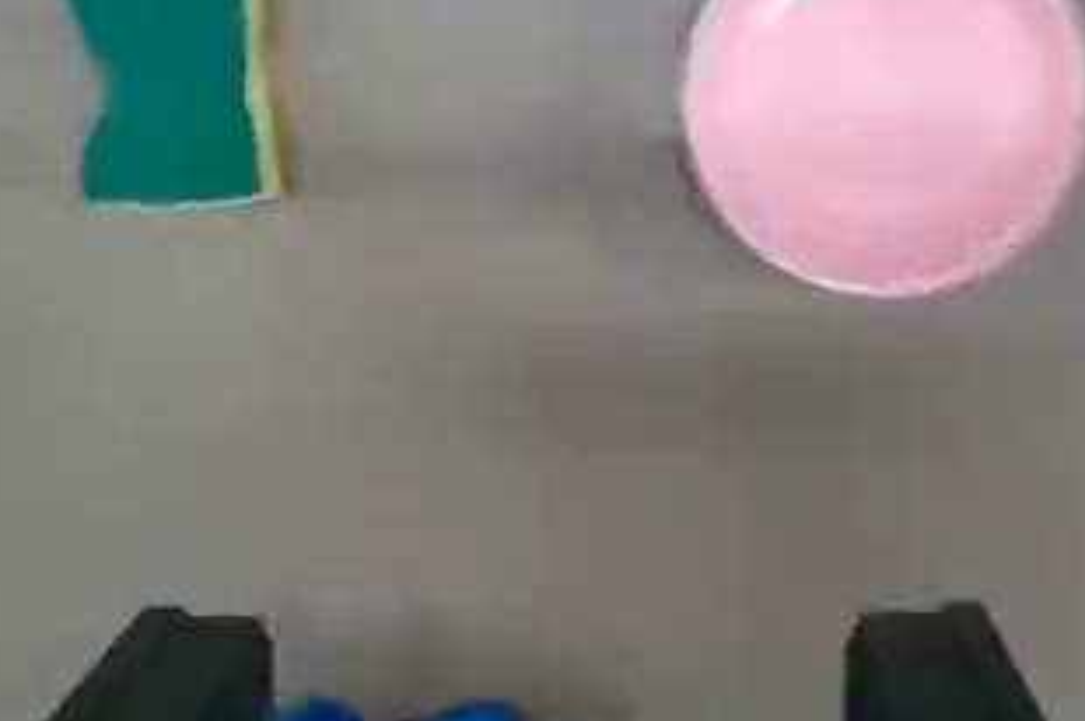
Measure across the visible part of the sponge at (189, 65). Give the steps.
Real span ≈ 6.3 cm
Edge pixels: (98, 71), (270, 60)
Span in the image = √((270 − 98)² + (71 − 60)²) = 172 px
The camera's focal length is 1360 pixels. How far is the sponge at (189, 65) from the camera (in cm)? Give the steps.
Distance from the camera = focal length × real span ÷ span in the image = 1360 × 6.3 ÷ 172 = 49.8 cm
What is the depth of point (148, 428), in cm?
54.8
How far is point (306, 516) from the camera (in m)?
0.554
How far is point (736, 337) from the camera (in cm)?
53.0
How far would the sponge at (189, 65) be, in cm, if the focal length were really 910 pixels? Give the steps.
Distance from the camera = focal length × real span ÷ span in the image = 910 × 6.3 ÷ 172 = 33.3 cm
